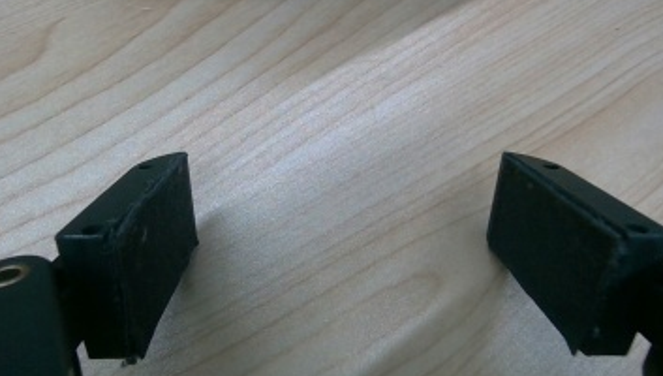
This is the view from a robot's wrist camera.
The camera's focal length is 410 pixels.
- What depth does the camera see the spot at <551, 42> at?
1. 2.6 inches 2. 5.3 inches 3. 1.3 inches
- 2.
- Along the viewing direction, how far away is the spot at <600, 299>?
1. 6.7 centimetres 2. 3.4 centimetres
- 1.
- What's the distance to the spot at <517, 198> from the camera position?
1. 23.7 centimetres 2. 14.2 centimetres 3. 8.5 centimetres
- 3.
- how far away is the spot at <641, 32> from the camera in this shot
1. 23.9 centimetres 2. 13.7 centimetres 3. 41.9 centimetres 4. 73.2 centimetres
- 2.
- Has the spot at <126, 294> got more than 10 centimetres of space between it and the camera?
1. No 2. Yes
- 1.
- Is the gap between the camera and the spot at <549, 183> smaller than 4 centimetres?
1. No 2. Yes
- 1.
